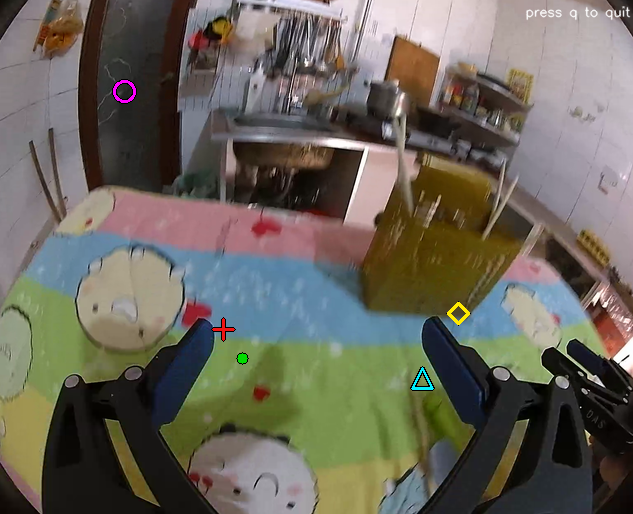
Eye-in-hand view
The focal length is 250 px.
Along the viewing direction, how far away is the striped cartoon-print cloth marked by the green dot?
About 20.6 cm
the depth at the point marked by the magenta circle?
About 83.7 cm
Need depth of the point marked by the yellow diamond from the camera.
About 28.7 cm
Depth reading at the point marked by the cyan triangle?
About 22.1 cm
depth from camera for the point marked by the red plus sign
About 22.3 cm
